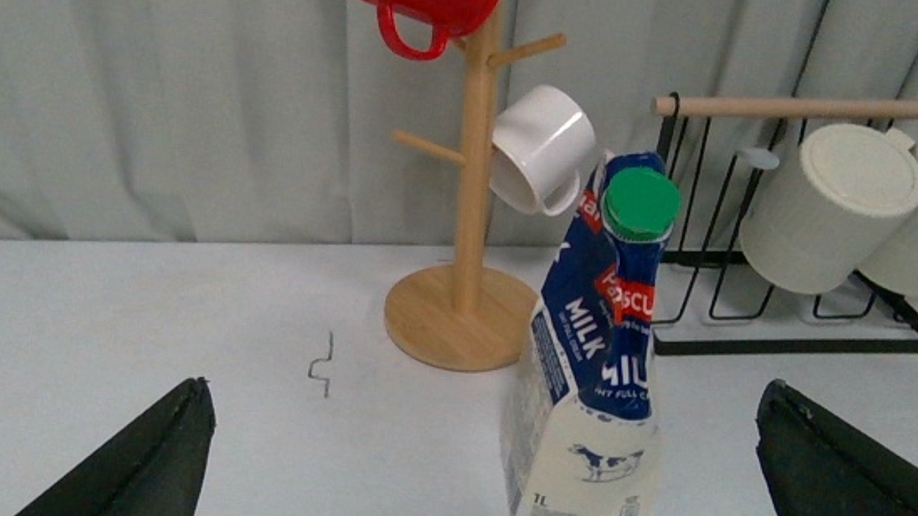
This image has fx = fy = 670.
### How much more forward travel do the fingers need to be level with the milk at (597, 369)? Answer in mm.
161 millimeters

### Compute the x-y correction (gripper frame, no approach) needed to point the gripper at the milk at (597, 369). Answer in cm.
Right by 7.7 centimeters / down by 13.5 centimeters

